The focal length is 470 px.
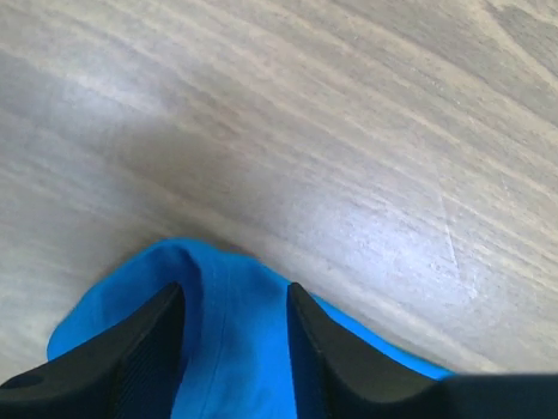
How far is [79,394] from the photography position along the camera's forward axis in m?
0.062

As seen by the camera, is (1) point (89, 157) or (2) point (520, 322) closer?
(1) point (89, 157)

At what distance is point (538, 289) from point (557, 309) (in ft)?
0.046

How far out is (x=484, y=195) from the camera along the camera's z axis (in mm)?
183

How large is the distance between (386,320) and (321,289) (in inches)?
1.17

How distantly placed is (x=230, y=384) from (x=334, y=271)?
55 mm

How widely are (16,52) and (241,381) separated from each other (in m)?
0.130

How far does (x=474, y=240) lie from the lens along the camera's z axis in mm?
184

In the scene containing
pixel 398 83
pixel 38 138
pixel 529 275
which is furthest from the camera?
pixel 529 275

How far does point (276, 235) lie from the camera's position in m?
0.166

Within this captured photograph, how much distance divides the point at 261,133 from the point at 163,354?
0.083 m

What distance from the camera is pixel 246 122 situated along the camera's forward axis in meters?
0.159

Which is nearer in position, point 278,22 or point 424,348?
point 278,22

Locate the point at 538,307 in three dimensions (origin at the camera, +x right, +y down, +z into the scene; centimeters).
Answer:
(10.6, 4.0, 19.5)

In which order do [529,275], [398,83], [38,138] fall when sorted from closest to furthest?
[38,138], [398,83], [529,275]

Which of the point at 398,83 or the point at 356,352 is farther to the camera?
the point at 398,83

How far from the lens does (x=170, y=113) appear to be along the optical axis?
0.503 ft

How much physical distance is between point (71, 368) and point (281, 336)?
0.318 feet

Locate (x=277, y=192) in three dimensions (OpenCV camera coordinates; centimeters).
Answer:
(-0.1, -0.6, 16.4)

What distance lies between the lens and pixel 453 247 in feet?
0.599

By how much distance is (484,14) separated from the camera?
0.174 metres

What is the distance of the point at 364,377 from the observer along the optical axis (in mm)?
75

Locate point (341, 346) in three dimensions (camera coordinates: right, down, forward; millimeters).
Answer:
(12, 27, 92)
